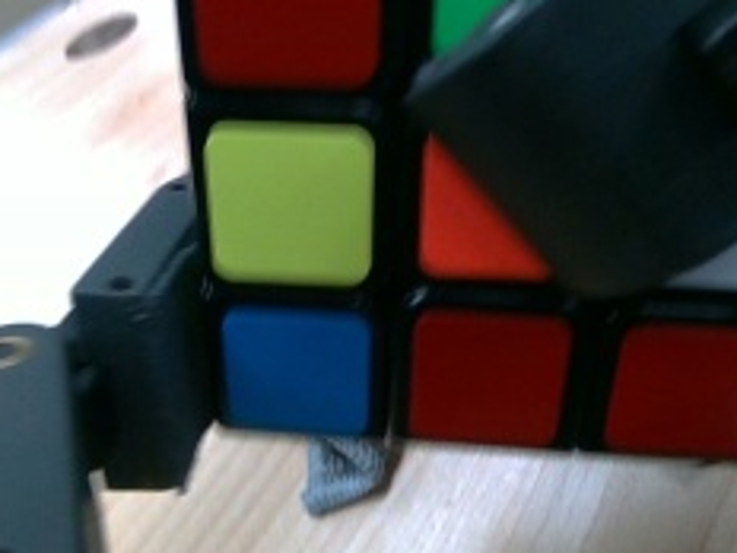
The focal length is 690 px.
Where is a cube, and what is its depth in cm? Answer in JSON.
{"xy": [293, 204], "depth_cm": 7.5}
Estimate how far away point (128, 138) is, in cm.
32.0
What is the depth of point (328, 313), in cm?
7.9
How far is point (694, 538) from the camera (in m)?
0.135
